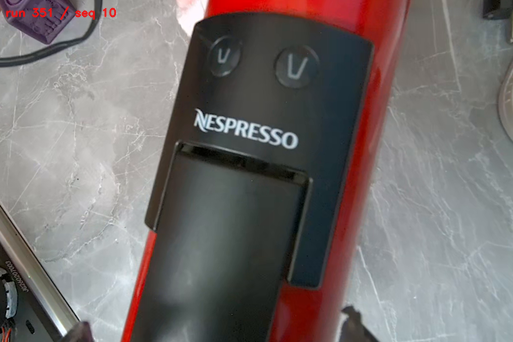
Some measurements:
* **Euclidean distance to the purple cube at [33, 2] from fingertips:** 0.40 m.
